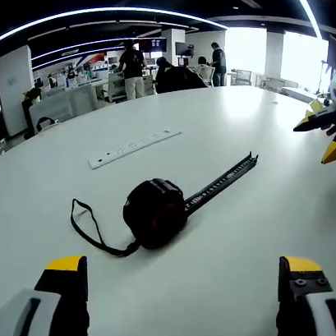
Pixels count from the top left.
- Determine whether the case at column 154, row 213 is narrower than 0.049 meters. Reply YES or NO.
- NO.
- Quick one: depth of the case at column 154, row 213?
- 20.2 centimeters.
